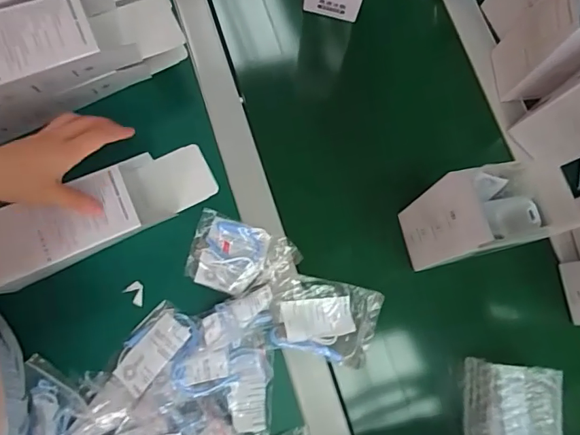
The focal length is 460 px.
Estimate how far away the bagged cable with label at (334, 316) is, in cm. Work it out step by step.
Edge pixels: (272, 303), (375, 332)
Actual size ≈ 11.9 cm
Apparent size = √((375 − 272)² + (332 − 303)²) = 107 px
Distance = focal length × actual size ÷ apparent size = 460 × 11.9 ÷ 107 = 51.2 cm
